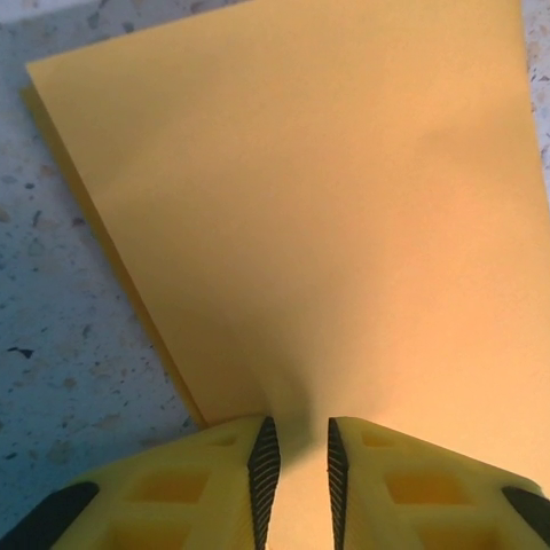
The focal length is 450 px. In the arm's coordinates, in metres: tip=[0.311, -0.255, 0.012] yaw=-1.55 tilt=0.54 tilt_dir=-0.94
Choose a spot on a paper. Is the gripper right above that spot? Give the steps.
Paper: at (327, 206)
Going straight down, the gripper lands at: (293, 432)
Offset right in the image ≈ 0.007 m
Offset up in the image ≈ 0.048 m
Image right, in the arm's axes = (cos(yaw), sin(yaw)) = (cos(-1.55), sin(-1.55)) = (0.021, -1.000)
Image up, in the arm's axes = (-sin(yaw), cos(yaw)) = (1.000, 0.021)
Move = offset right * image right + offset up * image up = 0.007 * (0.021, -1.000) + 0.048 * (1.000, 0.021) = (0.048, -0.006) m
Target = tip + move = (0.311, -0.255) + (0.048, -0.006) = (0.359, -0.261) m
Length of the move = sqrt(0.048^2 + (-0.006)^2) = 0.048 m
Lined up (within 0.02 m)? 0.048 >= 0.02, so no
